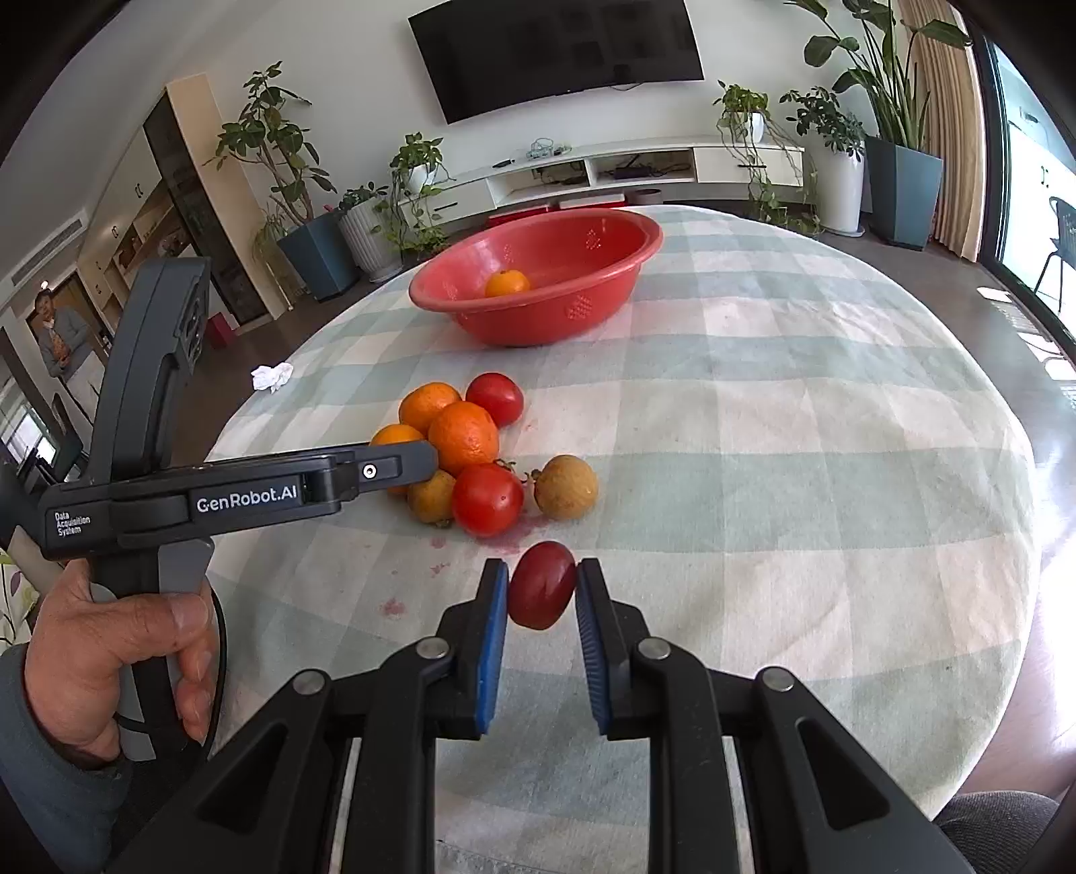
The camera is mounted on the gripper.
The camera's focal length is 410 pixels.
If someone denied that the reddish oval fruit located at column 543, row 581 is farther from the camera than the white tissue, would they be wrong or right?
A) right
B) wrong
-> A)
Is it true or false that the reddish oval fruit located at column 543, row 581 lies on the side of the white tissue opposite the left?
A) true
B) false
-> A)
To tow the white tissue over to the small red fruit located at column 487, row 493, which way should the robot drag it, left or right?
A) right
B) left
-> A)
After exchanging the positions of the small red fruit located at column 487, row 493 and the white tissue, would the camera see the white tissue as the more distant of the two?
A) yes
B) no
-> B)
